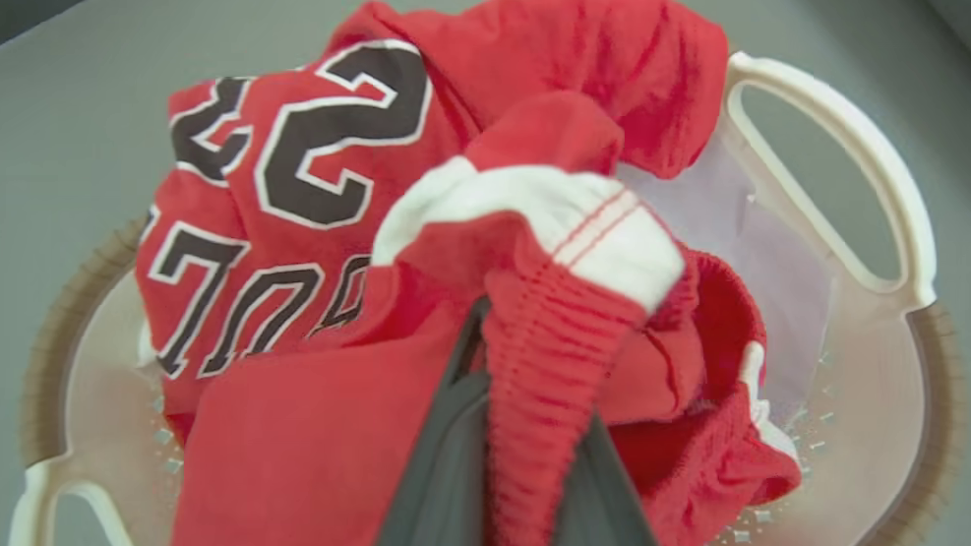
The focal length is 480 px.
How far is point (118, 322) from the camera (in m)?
0.176
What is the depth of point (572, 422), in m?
0.067
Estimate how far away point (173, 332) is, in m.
0.163
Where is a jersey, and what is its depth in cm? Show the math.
Pixel: (308, 143)
Edge pixels: (140, 289), (671, 0)
Apparent size = √((671 - 140)² + (289 - 0)²) = 605 px
Actual size ≈ 21.5 cm
Distance from the camera = focal length · actual size / apparent size = 480 · 21.5 / 605 = 17.1 cm
